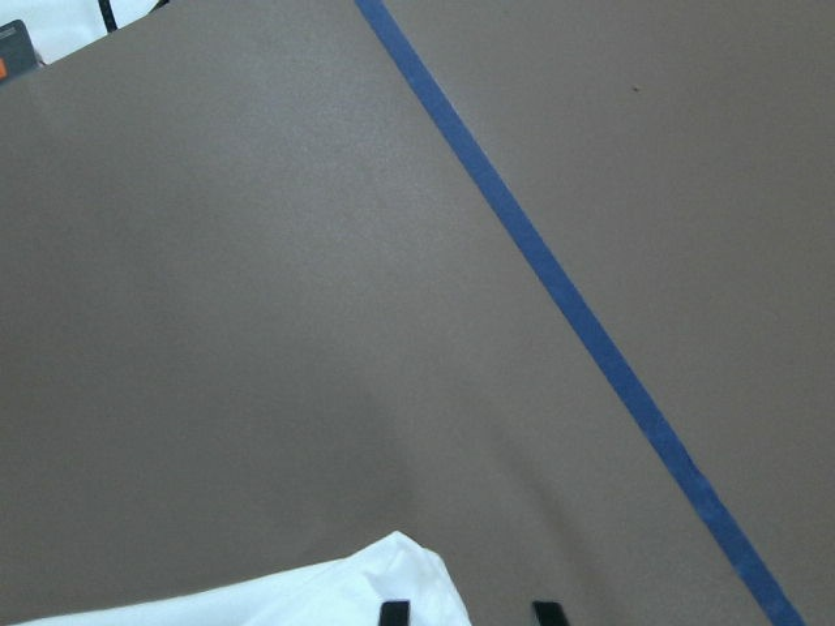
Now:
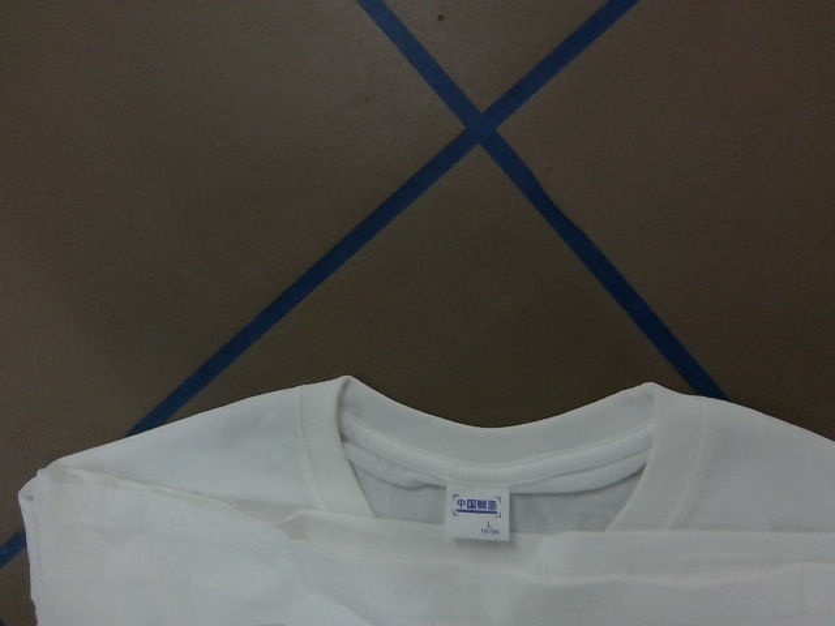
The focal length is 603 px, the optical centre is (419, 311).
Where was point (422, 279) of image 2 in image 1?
out of view
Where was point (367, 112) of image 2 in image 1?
out of view
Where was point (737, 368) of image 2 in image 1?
out of view
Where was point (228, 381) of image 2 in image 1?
out of view
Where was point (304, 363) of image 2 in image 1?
out of view
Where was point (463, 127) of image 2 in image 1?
out of view
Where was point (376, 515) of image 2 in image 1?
out of view
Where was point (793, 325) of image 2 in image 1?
out of view
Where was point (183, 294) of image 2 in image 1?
out of view
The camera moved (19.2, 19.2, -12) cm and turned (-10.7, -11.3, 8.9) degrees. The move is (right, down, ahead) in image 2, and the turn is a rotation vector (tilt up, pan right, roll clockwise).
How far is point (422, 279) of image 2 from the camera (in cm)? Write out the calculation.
Match in image 1: out of view, so can't triangulate
Estimated depth ≈ 30.5 cm
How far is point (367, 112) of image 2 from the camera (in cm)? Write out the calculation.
Match in image 1: out of view, so can't triangulate
Estimated depth ≈ 31.3 cm
